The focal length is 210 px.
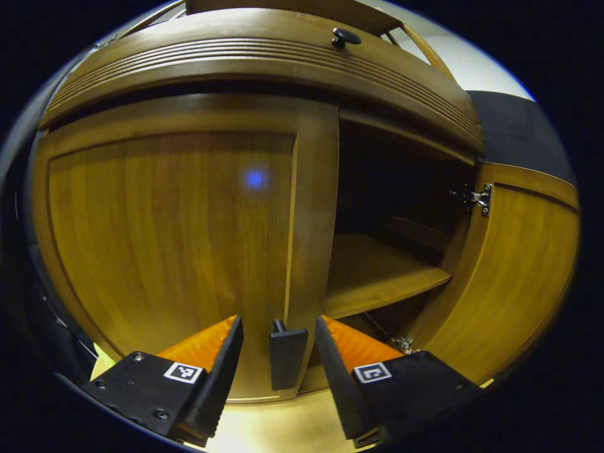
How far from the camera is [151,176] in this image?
9.9cm

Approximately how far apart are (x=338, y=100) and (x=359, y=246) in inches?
13.87

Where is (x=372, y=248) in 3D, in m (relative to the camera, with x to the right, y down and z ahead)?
(0.151, 0.053, 0.407)

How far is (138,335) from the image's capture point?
0.120 metres

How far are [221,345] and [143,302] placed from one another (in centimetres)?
8.8

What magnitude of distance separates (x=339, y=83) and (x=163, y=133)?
12.7 centimetres

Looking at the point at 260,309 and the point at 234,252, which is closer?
the point at 234,252

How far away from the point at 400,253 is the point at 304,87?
0.377 m

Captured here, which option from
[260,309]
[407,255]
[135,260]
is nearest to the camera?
[135,260]

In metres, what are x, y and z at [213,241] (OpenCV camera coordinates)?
(-0.060, 0.011, 0.126)

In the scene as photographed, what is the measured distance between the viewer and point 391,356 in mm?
76

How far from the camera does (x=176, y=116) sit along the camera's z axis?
0.090 m

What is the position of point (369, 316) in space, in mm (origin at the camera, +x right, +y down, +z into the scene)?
(201, 289, 502)

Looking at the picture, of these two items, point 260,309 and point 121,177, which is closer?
point 121,177

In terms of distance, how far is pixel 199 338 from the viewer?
0.313 ft

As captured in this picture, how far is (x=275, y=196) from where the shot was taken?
133 mm

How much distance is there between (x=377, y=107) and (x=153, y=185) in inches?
7.12

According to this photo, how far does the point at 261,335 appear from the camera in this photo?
0.544ft

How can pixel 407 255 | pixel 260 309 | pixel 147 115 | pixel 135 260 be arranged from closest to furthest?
pixel 147 115, pixel 135 260, pixel 260 309, pixel 407 255

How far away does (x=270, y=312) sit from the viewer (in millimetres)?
161

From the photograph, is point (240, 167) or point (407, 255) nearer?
point (240, 167)

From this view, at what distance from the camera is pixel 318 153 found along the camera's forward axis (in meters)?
0.130

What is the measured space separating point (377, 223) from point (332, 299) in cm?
32.7
